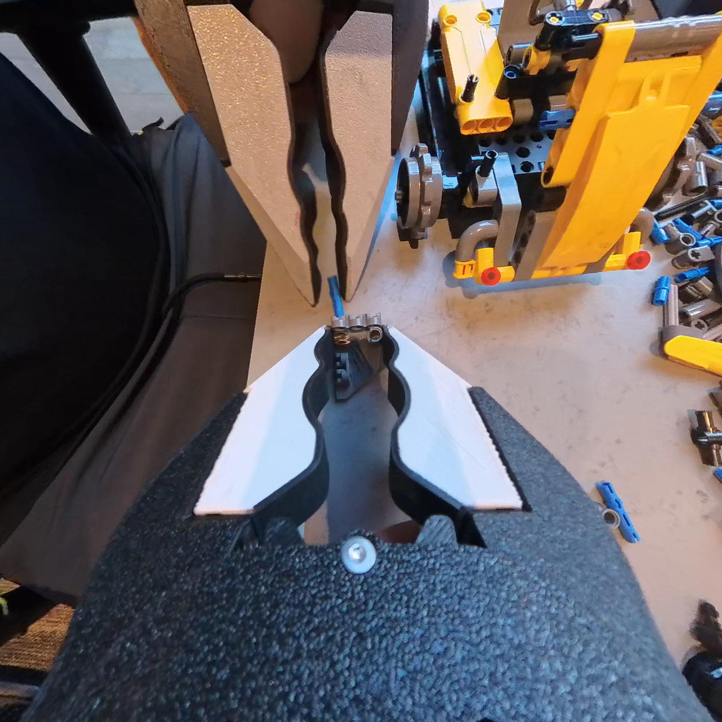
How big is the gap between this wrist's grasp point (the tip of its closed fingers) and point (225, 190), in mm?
226

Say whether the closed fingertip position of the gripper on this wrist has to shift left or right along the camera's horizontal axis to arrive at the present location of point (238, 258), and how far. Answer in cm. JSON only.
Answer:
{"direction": "left", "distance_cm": 10.6}

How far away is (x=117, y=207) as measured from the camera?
222 mm

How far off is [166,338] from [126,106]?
1.397m

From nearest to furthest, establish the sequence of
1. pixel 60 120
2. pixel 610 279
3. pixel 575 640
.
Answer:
pixel 575 640, pixel 610 279, pixel 60 120

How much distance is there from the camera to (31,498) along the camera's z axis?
0.699ft

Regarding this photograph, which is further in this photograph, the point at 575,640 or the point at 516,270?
the point at 516,270

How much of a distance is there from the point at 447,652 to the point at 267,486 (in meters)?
0.043

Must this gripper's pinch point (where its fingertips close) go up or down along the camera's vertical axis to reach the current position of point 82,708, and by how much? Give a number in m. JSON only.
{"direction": "down", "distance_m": 0.056}

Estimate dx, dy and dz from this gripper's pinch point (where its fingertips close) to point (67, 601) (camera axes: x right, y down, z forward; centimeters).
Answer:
(-21.6, 19.2, 7.1)

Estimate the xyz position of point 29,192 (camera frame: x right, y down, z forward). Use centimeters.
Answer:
(-18.6, -9.5, 17.1)

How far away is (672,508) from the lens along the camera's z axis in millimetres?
133

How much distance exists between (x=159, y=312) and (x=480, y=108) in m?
0.255

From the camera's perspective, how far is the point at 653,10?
20.0 cm

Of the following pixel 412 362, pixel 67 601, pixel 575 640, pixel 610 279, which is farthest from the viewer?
pixel 67 601

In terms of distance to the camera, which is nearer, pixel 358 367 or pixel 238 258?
pixel 358 367

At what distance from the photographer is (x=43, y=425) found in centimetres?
19.6

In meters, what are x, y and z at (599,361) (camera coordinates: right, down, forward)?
(0.117, 0.000, 0.149)

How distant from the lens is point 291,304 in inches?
6.30

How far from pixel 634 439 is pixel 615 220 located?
98 mm

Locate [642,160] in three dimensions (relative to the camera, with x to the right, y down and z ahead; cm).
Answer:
(9.0, -6.4, 9.7)

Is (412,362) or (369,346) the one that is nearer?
(412,362)

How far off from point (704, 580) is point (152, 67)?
1.795 metres

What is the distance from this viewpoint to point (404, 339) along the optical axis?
0.123 m

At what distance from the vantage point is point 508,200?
125mm

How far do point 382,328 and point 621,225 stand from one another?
0.098 m

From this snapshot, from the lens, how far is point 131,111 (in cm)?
107.7
